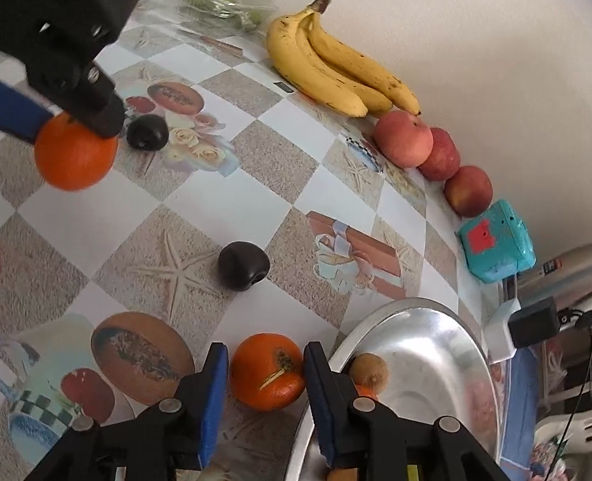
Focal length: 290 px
Is point [298, 245] at less than 30 centimetres from the camera?
Yes

How far back from the lens is point [438, 256]? A rough figure will do. Write numbers in words.
Twenty-eight centimetres

how far past point [238, 153] is point [430, 291], depth-wise
A rough figure will do. Write numbers in words.
Four centimetres

Distance of the teal box @ [495, 242] from the lens? A rough figure will do. Write numbers in words.
Twenty-nine centimetres

Estimate the camera's range to point [285, 46]. A rough figure will do. Write numbers in words.
Twenty-nine centimetres

Depth estimate for point [153, 228], please. A rough figure will do. Write numbers in words.
Fourteen centimetres

